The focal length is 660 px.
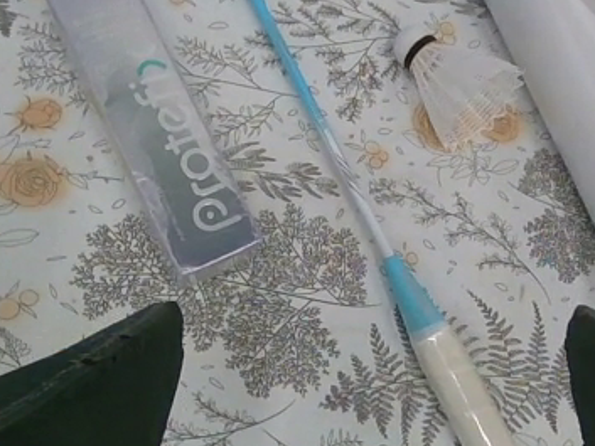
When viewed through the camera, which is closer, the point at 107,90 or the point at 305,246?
the point at 107,90

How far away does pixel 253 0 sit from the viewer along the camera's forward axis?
0.407 meters

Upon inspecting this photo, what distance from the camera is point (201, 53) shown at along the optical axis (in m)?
0.401

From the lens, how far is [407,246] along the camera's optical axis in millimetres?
385

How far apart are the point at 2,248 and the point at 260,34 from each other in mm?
190

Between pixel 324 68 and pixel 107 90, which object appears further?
pixel 324 68

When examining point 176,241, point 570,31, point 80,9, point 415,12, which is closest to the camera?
point 176,241

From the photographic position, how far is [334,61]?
0.413m

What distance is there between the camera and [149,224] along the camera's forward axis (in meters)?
0.365

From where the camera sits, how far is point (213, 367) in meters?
0.348

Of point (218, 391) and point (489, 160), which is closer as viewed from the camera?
point (218, 391)

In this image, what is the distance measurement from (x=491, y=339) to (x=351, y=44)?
20.3 centimetres

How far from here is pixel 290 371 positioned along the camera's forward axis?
0.353m

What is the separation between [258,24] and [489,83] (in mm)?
146

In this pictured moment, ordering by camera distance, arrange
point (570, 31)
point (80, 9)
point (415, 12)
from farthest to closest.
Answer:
point (415, 12), point (570, 31), point (80, 9)

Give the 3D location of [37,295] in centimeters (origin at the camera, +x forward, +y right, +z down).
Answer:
(34.6, -12.9, 3.7)

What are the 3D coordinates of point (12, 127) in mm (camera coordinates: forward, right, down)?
(369, -150, -51)

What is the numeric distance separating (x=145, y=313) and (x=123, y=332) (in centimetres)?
1.3

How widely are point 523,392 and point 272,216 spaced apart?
178mm

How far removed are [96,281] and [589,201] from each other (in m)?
0.288

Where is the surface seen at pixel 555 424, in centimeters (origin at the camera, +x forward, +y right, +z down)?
(36.6, 15.0, 11.8)

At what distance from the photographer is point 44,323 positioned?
0.342 m

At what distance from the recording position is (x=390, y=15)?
0.431 m
